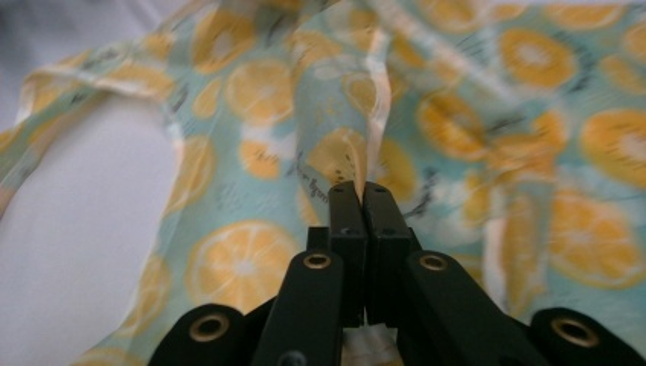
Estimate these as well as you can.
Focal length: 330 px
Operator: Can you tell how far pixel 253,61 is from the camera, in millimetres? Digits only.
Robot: 216
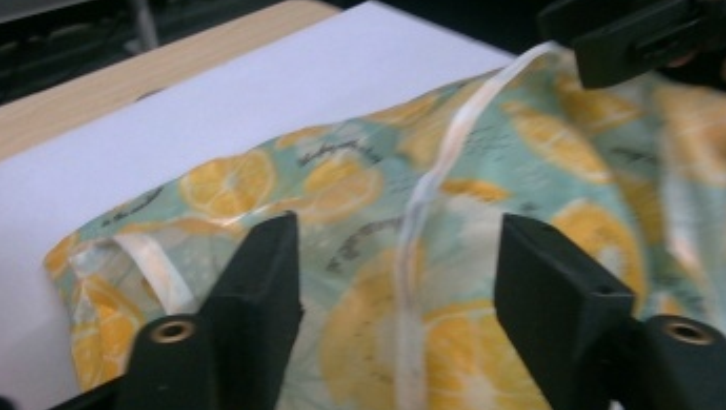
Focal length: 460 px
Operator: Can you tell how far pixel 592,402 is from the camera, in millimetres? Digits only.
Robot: 70
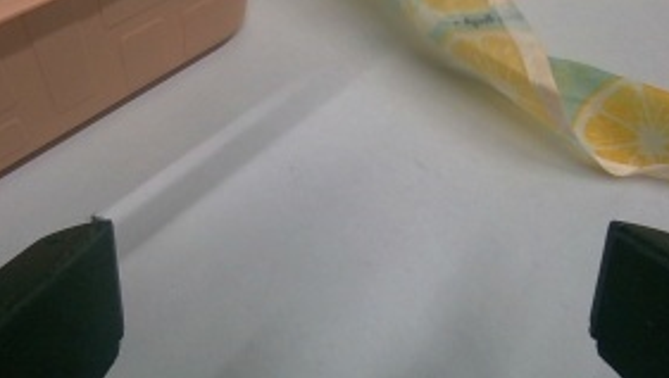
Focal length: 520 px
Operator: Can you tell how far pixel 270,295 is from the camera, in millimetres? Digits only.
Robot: 141
